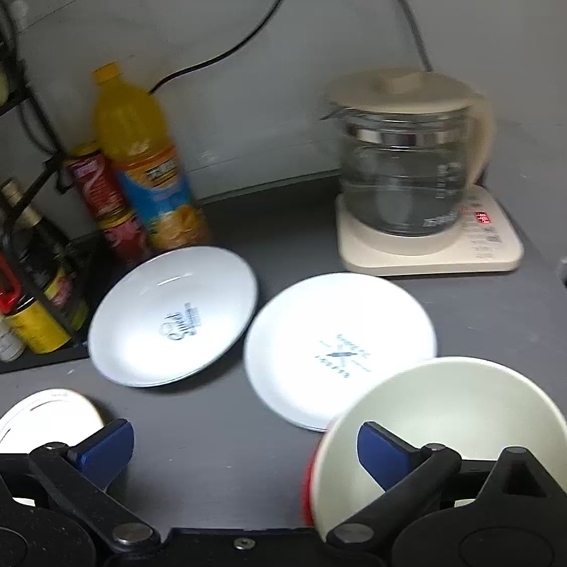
Would cropping away the right half of this picture keep the part of the white bowl at pixel column 476, row 407 in view? no
If this photo were placed immediately to the right of another photo, would the white bowl at pixel column 476, row 407 be closer to the join than to this photo's outer edge? no
